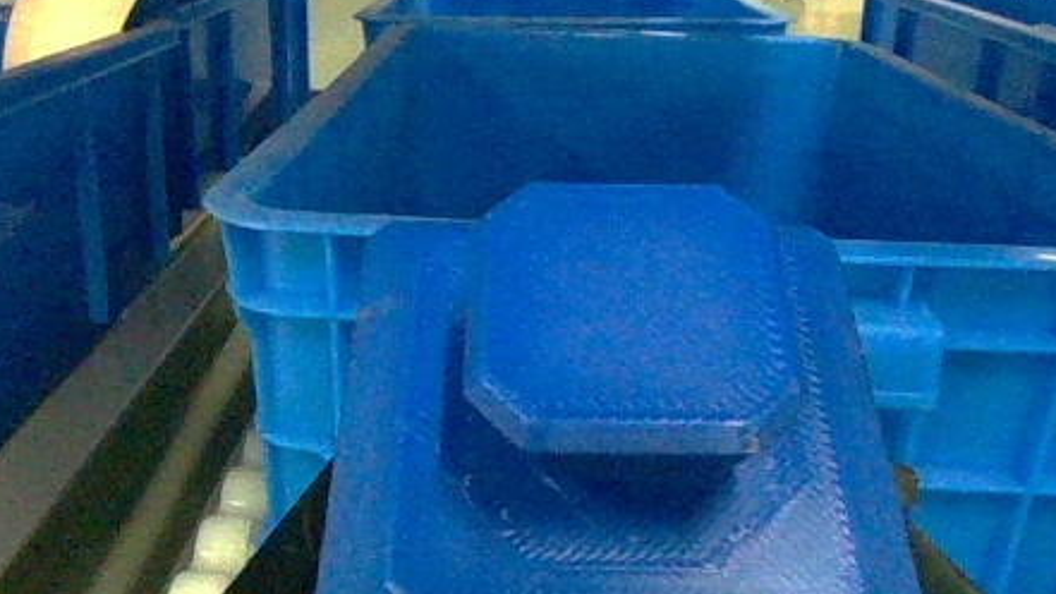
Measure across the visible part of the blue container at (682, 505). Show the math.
True size ≈ 3.9 cm
Opposite edges: (331, 505), (896, 505)
Size in pixels = 896 - 331 = 565 px
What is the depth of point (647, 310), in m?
0.07
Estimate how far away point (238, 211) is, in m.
0.27
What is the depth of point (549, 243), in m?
0.07
